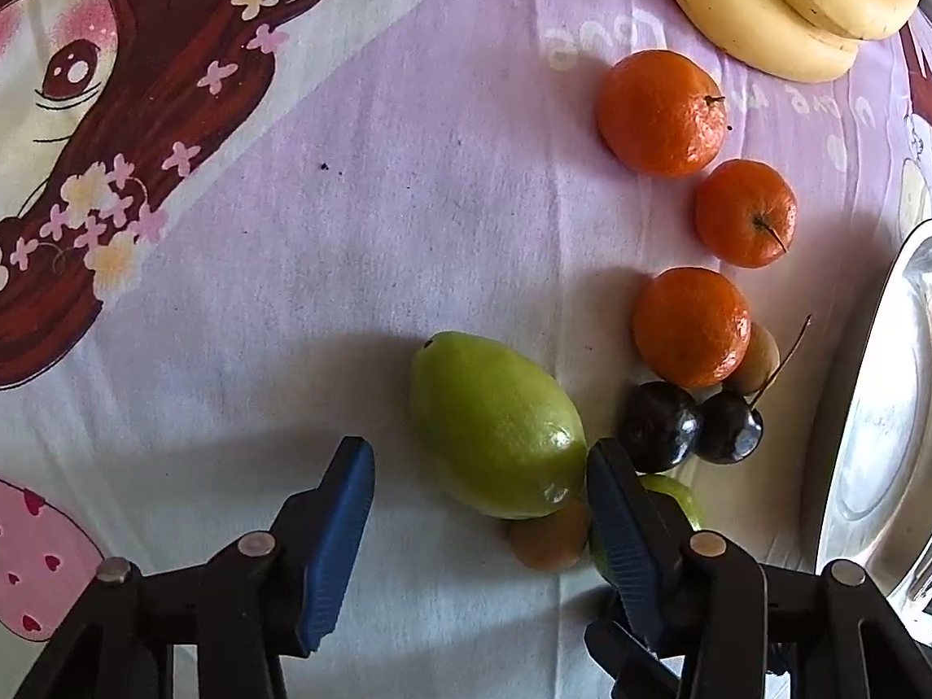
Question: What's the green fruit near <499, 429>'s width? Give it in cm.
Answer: 3.3

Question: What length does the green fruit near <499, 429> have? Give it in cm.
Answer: 4.8

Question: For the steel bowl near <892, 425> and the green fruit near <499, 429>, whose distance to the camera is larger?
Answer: steel bowl

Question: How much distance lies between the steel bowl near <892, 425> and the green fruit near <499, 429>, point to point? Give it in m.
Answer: 0.245

